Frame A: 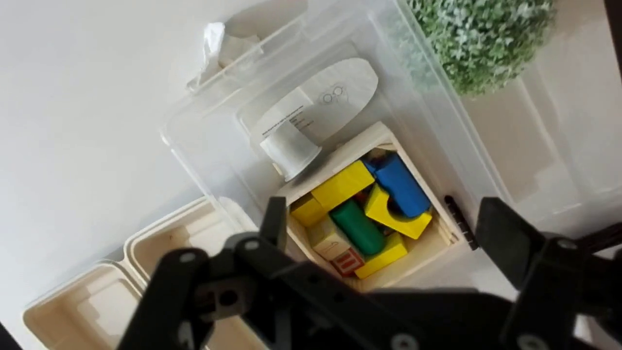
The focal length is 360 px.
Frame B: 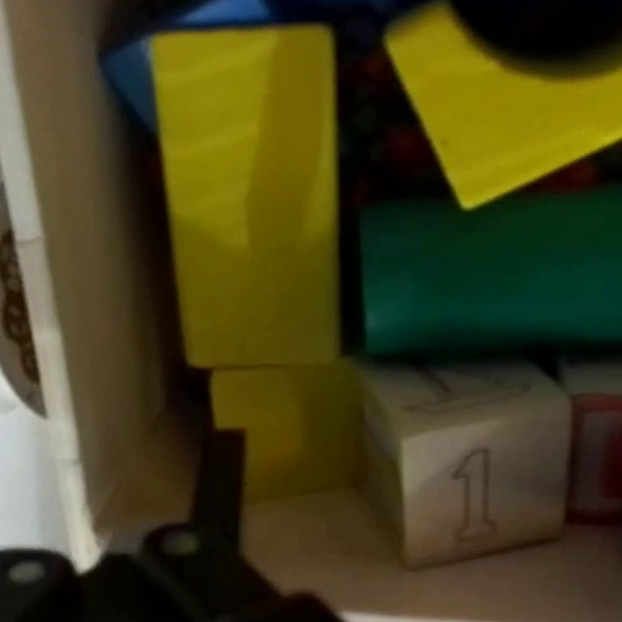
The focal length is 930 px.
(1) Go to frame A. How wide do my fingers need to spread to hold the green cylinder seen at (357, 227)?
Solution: About 28 mm.
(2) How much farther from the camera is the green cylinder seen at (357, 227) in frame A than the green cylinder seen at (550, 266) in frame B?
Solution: 216 mm.
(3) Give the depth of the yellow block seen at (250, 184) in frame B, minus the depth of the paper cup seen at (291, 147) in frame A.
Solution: -182 mm.
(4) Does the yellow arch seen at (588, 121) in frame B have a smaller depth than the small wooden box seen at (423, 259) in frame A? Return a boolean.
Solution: True
